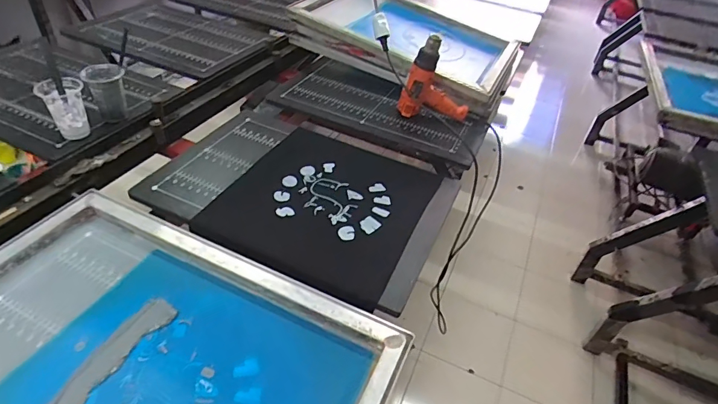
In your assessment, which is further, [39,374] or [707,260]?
[707,260]

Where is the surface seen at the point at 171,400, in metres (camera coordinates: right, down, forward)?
(-0.252, 0.266, 0.578)

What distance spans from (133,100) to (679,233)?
2.055 metres

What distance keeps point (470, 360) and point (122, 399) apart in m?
1.310

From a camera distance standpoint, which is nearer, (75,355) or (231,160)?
(75,355)

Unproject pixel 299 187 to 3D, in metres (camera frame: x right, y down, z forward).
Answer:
(-0.130, -0.031, 0.945)

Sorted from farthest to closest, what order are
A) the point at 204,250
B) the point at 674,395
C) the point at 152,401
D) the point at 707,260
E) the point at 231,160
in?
1. the point at 707,260
2. the point at 674,395
3. the point at 231,160
4. the point at 204,250
5. the point at 152,401

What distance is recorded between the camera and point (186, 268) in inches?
29.01

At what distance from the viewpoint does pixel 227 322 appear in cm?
67.3

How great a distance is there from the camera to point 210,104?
3.835 ft

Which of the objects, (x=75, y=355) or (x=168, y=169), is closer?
(x=75, y=355)

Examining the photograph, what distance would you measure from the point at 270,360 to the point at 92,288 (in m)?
0.325

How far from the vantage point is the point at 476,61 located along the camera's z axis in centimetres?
146.7

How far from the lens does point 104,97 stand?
1.041m

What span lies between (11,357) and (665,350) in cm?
204.3

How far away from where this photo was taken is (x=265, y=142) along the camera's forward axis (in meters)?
1.082

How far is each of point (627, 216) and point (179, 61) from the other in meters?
2.034

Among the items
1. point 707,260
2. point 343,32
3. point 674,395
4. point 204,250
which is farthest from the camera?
point 707,260

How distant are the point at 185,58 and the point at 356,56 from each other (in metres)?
0.576

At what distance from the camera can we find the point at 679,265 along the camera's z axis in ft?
6.492

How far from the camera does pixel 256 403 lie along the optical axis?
0.591 metres

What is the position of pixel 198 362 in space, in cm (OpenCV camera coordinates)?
(-23.2, 23.3, 62.5)

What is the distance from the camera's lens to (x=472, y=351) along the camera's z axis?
5.296 feet
